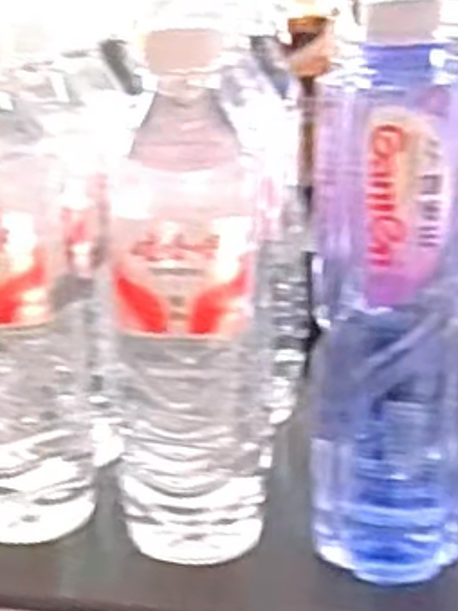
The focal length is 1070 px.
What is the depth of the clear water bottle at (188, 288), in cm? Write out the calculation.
Opposite edges: (178, 16), (198, 565)
True size: about 23.4 cm
Apparent size = sqrt((198 - 178)^2 + (565 - 16)^2) = 549 px
Distance = focal length * true size / apparent size = 1070 * 23.4 / 549 = 45.6 cm
